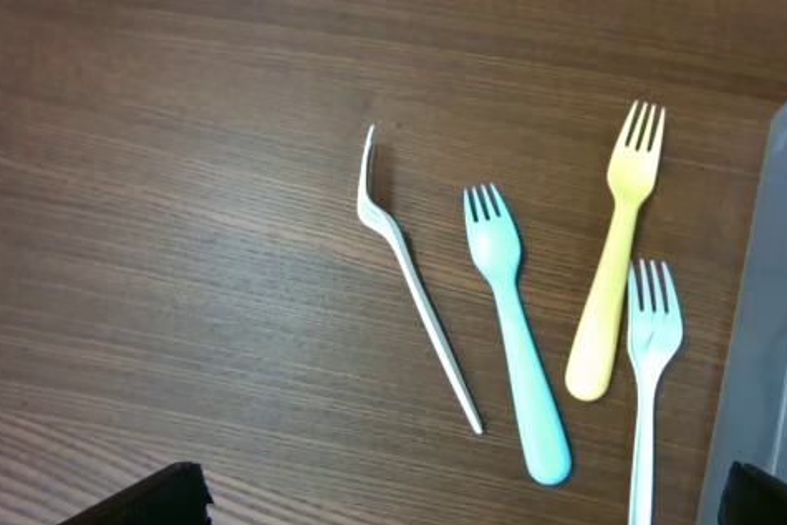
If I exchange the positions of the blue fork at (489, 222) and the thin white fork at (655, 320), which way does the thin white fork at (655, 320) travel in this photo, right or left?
left

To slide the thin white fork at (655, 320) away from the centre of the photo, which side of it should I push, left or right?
left

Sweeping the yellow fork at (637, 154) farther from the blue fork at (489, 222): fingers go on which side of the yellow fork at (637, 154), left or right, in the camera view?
left

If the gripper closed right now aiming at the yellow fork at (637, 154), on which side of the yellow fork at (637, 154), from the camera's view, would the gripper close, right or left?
left

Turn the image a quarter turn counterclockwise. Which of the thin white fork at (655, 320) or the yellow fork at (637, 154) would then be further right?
the thin white fork

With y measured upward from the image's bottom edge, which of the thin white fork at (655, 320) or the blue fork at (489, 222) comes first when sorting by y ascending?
the thin white fork

